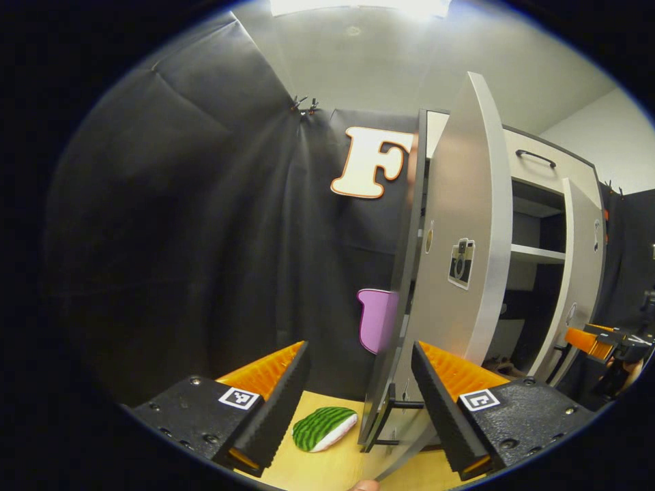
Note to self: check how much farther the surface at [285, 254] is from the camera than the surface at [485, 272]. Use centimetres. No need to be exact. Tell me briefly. By about 62 centimetres.
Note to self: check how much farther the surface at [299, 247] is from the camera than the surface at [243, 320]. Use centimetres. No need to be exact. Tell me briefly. By about 18 centimetres.
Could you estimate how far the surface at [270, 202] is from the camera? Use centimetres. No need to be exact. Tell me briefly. Roughly 65 centimetres from the viewpoint.
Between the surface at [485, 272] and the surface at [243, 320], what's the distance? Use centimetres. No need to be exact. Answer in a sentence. I get 62 centimetres.
